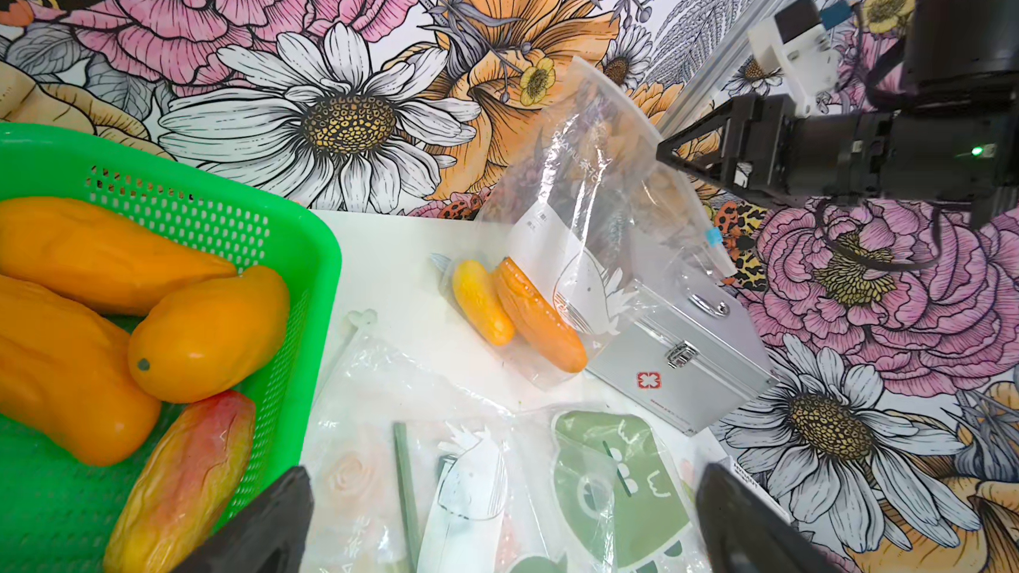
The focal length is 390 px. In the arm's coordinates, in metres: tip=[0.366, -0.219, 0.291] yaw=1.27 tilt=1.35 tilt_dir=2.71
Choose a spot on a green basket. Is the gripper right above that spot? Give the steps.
Green basket: at (44, 496)
Where the gripper would land: below the picture
Gap right in the picture ≈ -0.170 m
Gap up in the picture ≈ 0.056 m
Picture right, in the arm's axes = (cos(yaw), sin(yaw)) = (cos(1.27), sin(1.27)) = (0.296, 0.955)
Picture up, in the arm's axes = (-sin(yaw), cos(yaw)) = (-0.955, 0.296)
Move = gap right × picture right + gap up × picture up = -0.170 × (0.296, 0.955) + 0.056 × (-0.955, 0.296) = (-0.104, -0.146) m
Target = tip + move = (0.366, -0.219) + (-0.104, -0.146) = (0.262, -0.365) m
Distance to move = √((-0.104)² + (-0.146)²) = 0.179 m
Lined up (within 0.02 m)? 0.179 ≥ 0.02, so no
